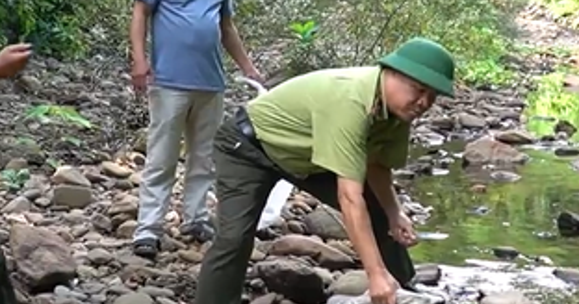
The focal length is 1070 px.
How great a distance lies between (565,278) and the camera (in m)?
6.42

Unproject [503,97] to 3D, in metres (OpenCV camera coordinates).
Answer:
(3.03, -0.77, 15.00)

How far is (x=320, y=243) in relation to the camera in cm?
595

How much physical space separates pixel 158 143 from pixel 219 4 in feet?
2.49

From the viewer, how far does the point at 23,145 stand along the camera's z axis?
7.48 metres

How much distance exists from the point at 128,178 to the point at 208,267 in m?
3.37

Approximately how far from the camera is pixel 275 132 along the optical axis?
3.70m

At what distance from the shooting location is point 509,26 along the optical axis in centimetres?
1887

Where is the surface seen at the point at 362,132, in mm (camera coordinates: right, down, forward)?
(231, -61, 3371)

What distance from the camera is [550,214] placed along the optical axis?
27.3ft

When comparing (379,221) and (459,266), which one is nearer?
(379,221)

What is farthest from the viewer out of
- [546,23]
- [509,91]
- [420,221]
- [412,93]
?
[546,23]

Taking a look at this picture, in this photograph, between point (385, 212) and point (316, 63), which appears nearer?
point (385, 212)

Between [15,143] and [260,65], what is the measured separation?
4250 mm

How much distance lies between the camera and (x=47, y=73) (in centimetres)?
1077

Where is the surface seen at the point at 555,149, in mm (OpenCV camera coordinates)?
(2800, -29, 11131)

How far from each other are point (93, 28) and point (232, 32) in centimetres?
728

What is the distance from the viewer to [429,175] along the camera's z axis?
31.6 feet

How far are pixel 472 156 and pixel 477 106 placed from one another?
147 inches

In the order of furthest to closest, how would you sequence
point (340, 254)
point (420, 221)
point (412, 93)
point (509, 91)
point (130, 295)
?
point (509, 91), point (420, 221), point (340, 254), point (130, 295), point (412, 93)

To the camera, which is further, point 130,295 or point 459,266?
point 459,266

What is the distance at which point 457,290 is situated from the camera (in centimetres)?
608

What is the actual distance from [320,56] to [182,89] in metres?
6.18
